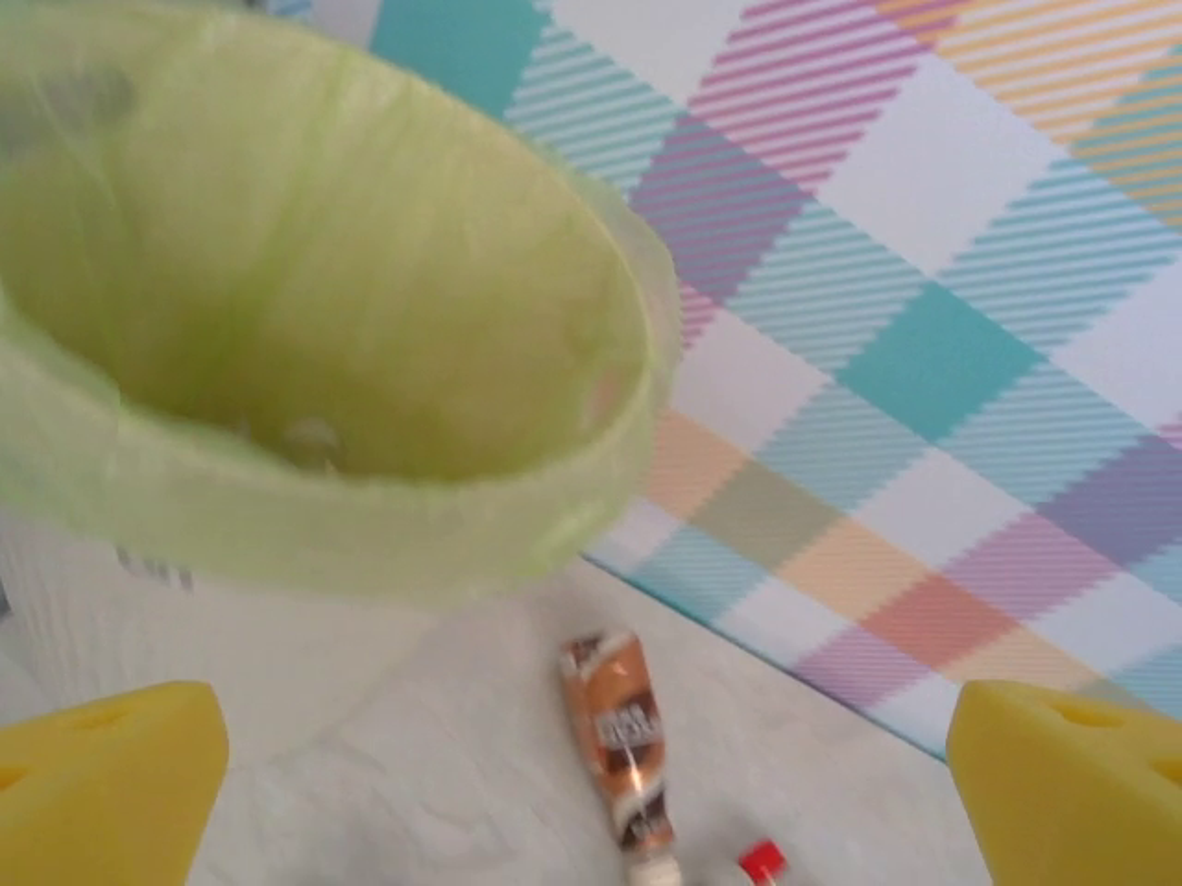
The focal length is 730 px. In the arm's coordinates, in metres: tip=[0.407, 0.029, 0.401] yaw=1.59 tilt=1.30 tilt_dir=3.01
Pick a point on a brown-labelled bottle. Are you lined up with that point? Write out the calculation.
Brown-labelled bottle: at (619, 741)
Going straight down, the gripper lands: below the picture
Offset right in the picture ≈ 0.199 m
Offset up in the picture ≈ 0.162 m
Picture right, in the arm's axes = (cos(yaw), sin(yaw)) = (cos(1.59), sin(1.59)) = (-0.019, 1.000)
Picture up, in the arm's axes = (-sin(yaw), cos(yaw)) = (-1.000, -0.019)
Move = offset right × picture right + offset up × picture up = 0.199 × (-0.019, 1.000) + 0.162 × (-1.000, -0.019) = (-0.166, 0.196) m
Target = tip + move = (0.407, 0.029) + (-0.166, 0.196) = (0.241, 0.225) m
Length of the move = √((-0.166)² + 0.196²) = 0.257 m
Lined up (within 0.02 m)? 0.257 ≥ 0.02, so no
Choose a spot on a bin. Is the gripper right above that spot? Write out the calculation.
Bin: at (372, 526)
Going straight down, the gripper lands: below the picture
Offset right in the picture ≈ -0.020 m
Offset up in the picture ≈ 0.085 m
Picture right, in the arm's axes = (cos(yaw), sin(yaw)) = (cos(1.59), sin(1.59)) = (-0.019, 1.000)
Picture up, in the arm's axes = (-sin(yaw), cos(yaw)) = (-1.000, -0.019)
Move = offset right × picture right + offset up × picture up = -0.020 × (-0.019, 1.000) + 0.085 × (-1.000, -0.019) = (-0.085, -0.022) m
Target = tip + move = (0.407, 0.029) + (-0.085, -0.022) = (0.322, 0.007) m
Length of the move = √((-0.085)² + (-0.022)²) = 0.088 m
Lined up (within 0.02 m)? 0.088 ≥ 0.02, so no
